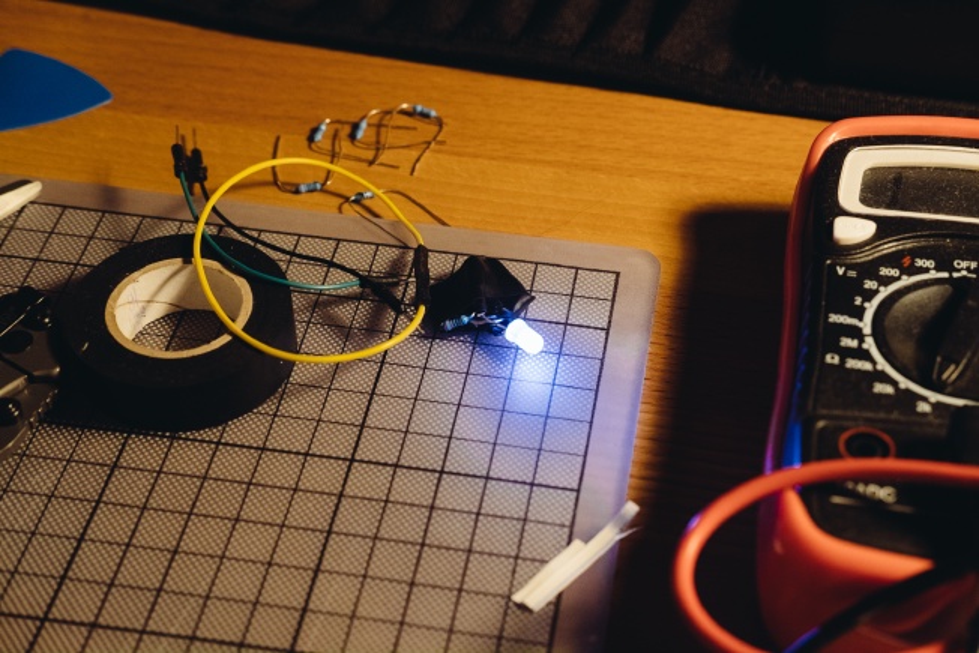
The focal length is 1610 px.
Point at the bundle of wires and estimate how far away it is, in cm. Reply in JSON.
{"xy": [358, 278], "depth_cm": 41.6}
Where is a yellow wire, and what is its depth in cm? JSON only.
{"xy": [269, 347], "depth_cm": 38.2}
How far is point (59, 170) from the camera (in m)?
0.444
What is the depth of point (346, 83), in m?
0.469
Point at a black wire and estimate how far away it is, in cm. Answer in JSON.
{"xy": [310, 257], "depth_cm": 42.0}
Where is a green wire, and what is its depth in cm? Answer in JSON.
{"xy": [256, 272], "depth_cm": 39.5}
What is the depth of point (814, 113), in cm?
45.6
